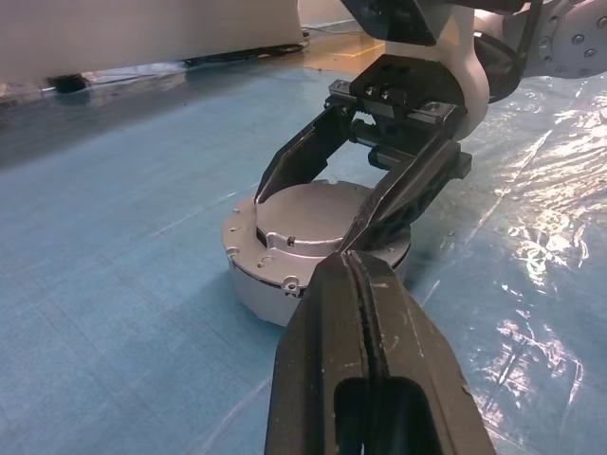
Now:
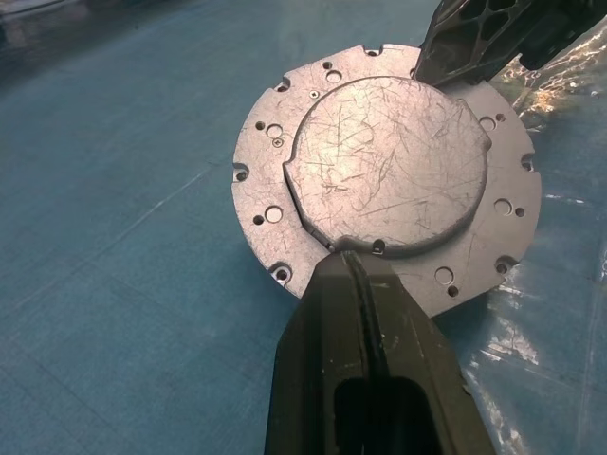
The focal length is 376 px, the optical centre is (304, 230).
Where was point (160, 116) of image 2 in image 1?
[182, 171]
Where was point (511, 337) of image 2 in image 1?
hidden
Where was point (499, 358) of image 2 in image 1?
hidden
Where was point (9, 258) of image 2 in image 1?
[58, 251]
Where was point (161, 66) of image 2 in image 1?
[193, 136]
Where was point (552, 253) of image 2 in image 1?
hidden
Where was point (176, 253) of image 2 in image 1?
[165, 260]
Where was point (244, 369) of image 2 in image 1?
[184, 329]
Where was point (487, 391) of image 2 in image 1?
hidden
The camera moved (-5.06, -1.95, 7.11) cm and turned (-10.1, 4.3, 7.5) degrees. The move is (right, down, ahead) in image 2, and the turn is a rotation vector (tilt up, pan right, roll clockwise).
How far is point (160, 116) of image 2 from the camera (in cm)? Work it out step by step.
In image 1: (182, 171)
Lens distortion: small
Without the rotation = (182, 171) rotated by (10.1, -4.3, -7.5) degrees = (132, 118)
Parallax in x = 132 - 160 = -28 px
Pixels from centre = 132 - 304 = -172 px
Depth = (focal length * move right - pixels from centre * move ahead) / parallax = (376 * (-5.06) - (-172) * 7.11) / (-28) = (-1902.56 - (-1222.92)) / (-28) = -679.64 / (-28) = 24.3 cm
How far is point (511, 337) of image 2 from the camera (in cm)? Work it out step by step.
In image 1: hidden, so can't triangulate
Depth ≈ 11.4 cm
